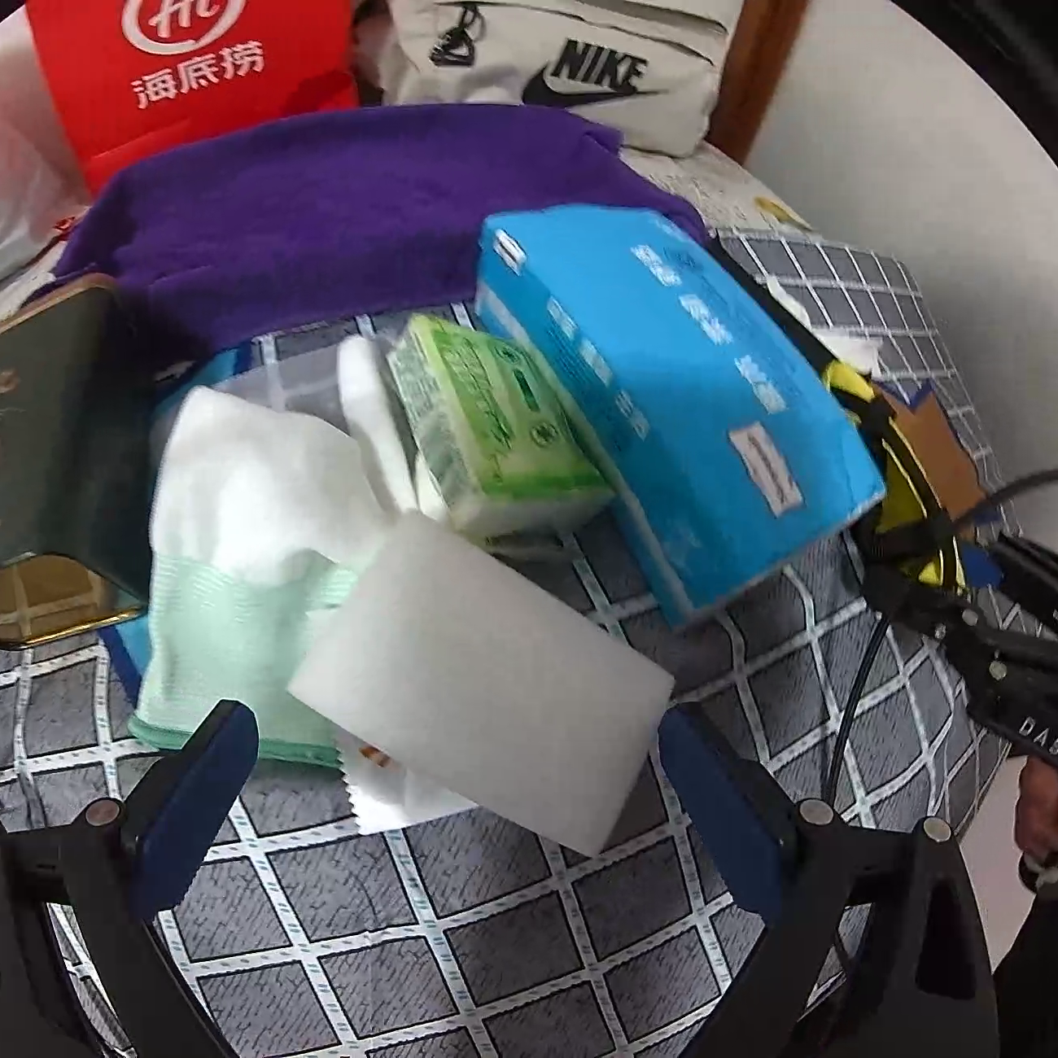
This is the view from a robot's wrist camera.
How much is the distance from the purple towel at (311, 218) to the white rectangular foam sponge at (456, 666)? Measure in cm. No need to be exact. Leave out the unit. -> 26
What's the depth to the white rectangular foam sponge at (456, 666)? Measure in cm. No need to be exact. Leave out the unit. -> 10
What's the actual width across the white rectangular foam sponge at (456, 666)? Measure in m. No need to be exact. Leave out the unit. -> 0.05
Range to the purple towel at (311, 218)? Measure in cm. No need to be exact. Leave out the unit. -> 22
